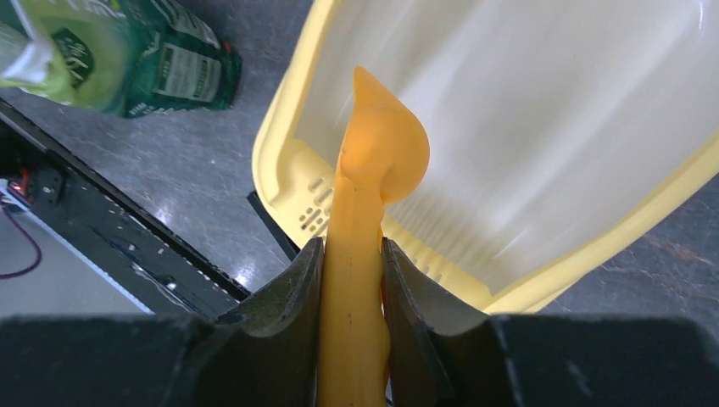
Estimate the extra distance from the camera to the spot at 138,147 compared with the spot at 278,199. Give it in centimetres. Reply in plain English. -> How much farther the spot at 138,147 is than the spot at 278,199 from the camera: 15.9 cm.
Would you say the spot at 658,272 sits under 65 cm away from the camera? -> yes
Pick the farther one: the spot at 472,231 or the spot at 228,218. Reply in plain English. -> Of the spot at 472,231 and the spot at 228,218, the camera is farther from the spot at 228,218.
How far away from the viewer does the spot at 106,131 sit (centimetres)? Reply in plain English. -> The estimated depth of the spot at 106,131 from the camera is 49.3 cm.
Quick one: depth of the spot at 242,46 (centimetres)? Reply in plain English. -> Relative to the camera, the spot at 242,46 sits at a depth of 40.6 cm.
